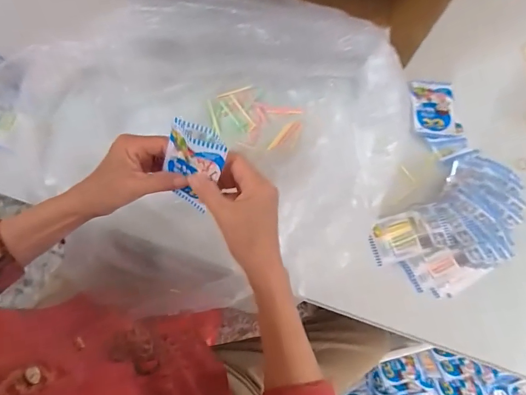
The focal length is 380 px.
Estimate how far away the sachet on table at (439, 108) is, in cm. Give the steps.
Edge pixels: (435, 82), (435, 136)
Actual span ≈ 8.7 cm
Span in pixels = 136 - 82 = 54 px
Depth = focal length · actual span / span in pixels = 380 · 8.7 / 54 = 61.2 cm
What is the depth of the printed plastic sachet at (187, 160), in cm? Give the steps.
Edge pixels: (204, 126), (180, 197)
Actual span ≈ 7.8 cm
Span in pixels = √((204 - 180)² + (197 - 126)²) = 75 px
Depth = focal length · actual span / span in pixels = 380 · 7.8 / 75 = 39.5 cm
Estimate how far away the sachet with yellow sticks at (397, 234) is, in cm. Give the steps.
Edge pixels: (370, 247), (426, 228)
Actual span ≈ 8.3 cm
Span in pixels = √((426 - 370)² + (247 - 228)²) = 59 px
Depth = focal length · actual span / span in pixels = 380 · 8.3 / 59 = 53.5 cm
